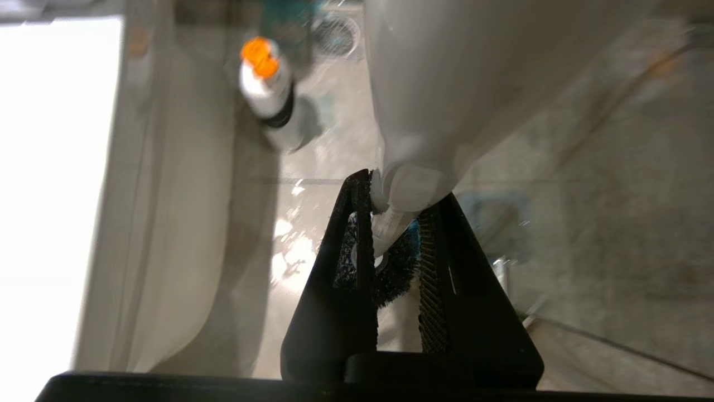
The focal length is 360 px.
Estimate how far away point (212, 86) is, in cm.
58.2
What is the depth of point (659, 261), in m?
0.64
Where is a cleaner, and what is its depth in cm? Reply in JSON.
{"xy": [266, 80], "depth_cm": 42.8}
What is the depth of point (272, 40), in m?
0.69
